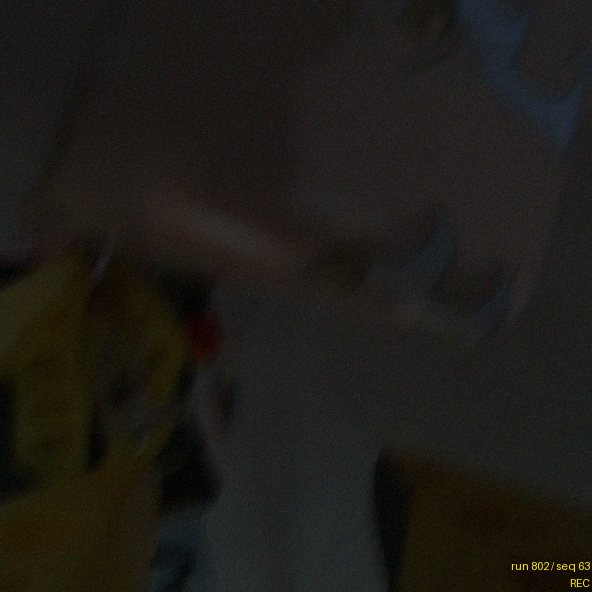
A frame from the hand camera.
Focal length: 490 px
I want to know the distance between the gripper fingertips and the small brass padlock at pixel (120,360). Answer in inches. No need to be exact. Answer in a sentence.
Right now, the small brass padlock at pixel (120,360) is 2 inches from the gripper tips.
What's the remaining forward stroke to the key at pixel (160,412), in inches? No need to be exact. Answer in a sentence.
Projected onto the approach axis, the distance from the fingertips to the key at pixel (160,412) comes to 2 inches.
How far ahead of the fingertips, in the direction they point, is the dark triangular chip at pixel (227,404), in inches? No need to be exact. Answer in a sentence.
Looking down the gripper's axis, the fingertips are behind the dark triangular chip at pixel (227,404) by 12 inches.
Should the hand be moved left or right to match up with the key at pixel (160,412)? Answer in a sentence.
Relative to the gripper, the key at pixel (160,412) is on the left.
